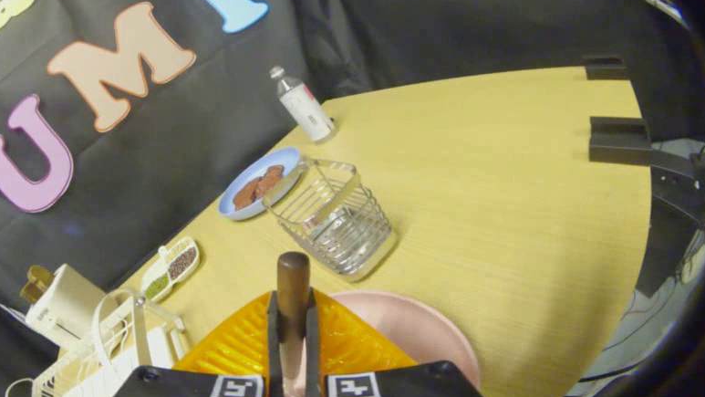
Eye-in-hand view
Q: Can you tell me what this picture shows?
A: A gripper with orange fingers holds a brown-handled object above a pink dish on a pale yellow table, with a basket, a bottle and a blue plate of brown food nearby.
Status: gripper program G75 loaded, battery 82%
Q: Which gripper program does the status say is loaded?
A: G75
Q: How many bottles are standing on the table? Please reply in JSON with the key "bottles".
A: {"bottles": 1}
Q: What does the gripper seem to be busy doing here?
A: Holding a brown-handled object over a dish
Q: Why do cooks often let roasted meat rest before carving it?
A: Resting helps the meat hold on to its juices so less runs out when it is cut.
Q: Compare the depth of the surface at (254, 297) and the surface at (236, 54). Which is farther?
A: surface at (236, 54)
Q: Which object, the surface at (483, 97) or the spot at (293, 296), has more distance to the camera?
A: surface at (483, 97)
